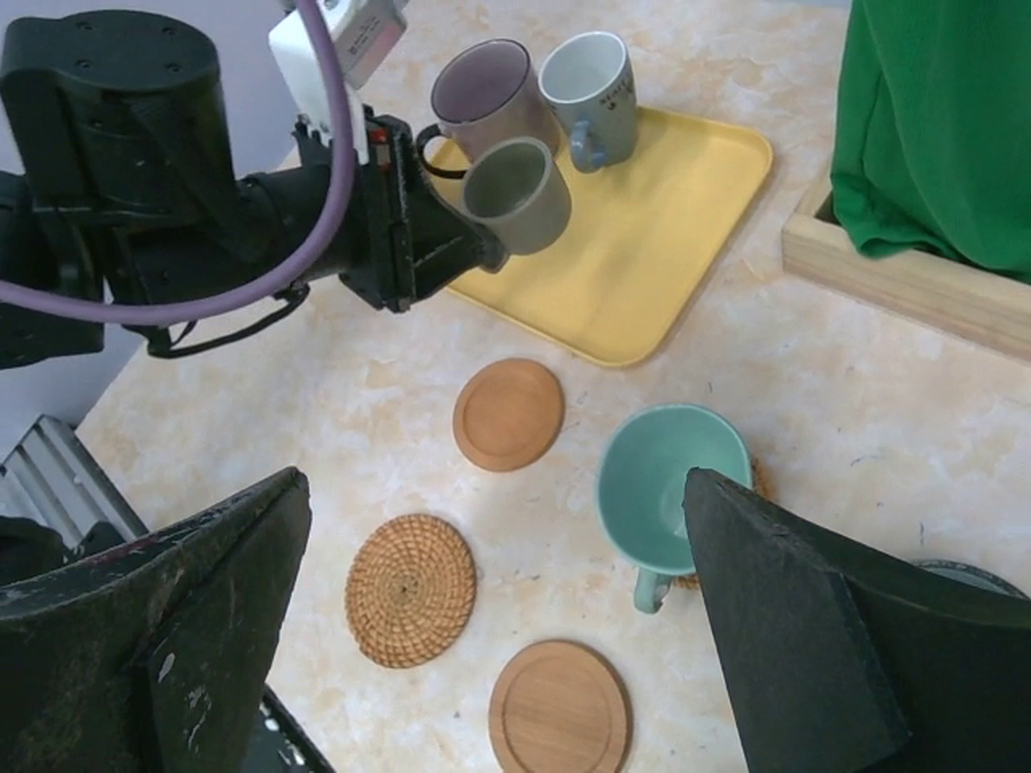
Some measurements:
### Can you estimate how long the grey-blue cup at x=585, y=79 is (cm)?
10.1 centimeters

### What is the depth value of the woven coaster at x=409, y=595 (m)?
0.452 meters

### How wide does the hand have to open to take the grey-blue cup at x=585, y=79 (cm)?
6.1 centimeters

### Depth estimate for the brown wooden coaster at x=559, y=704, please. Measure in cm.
38.2 centimeters

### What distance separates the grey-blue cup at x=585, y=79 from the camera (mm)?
493 millimeters

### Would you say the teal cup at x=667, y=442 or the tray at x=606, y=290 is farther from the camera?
the tray

